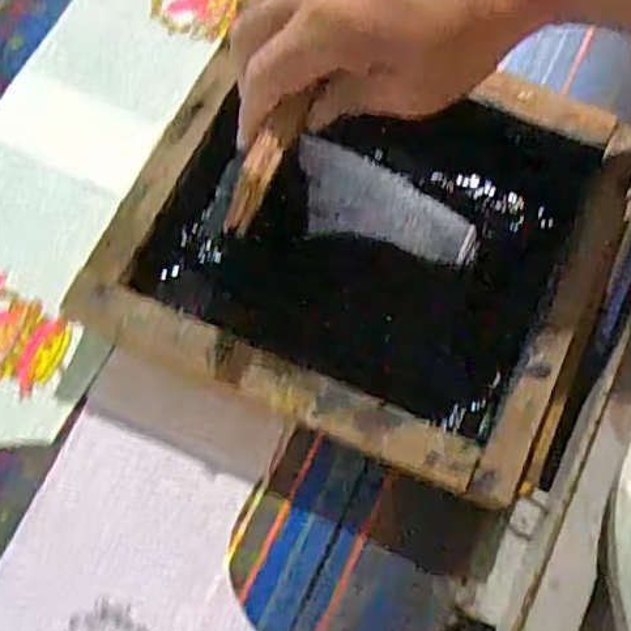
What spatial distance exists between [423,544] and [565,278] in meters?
0.180

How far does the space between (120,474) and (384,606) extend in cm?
16.5

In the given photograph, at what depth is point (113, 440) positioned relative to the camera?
1.498 ft

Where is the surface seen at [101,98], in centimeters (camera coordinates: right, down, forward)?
(-14.6, -15.0, 54.3)

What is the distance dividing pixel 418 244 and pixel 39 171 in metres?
0.246

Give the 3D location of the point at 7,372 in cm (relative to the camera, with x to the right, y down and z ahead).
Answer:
(-17.9, 3.3, 47.2)

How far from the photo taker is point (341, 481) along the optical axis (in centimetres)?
43.8

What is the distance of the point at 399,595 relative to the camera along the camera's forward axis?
429 mm

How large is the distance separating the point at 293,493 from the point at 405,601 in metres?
0.086

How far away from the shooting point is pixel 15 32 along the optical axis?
548 millimetres

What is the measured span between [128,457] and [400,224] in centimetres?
21.2

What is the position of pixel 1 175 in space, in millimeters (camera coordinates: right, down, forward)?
(-195, -88, 502)

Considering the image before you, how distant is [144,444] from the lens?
45.5 centimetres

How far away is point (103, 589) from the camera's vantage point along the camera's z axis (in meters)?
0.432

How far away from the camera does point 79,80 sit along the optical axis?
0.540 m

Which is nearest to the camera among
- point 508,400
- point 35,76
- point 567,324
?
point 508,400

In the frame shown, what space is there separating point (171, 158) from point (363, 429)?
7.48 inches

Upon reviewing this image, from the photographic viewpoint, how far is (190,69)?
0.532m

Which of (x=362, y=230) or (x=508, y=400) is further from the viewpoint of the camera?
(x=362, y=230)

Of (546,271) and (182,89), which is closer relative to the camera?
(546,271)

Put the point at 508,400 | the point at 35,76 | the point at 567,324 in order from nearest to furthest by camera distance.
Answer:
1. the point at 508,400
2. the point at 567,324
3. the point at 35,76

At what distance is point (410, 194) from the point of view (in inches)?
18.73
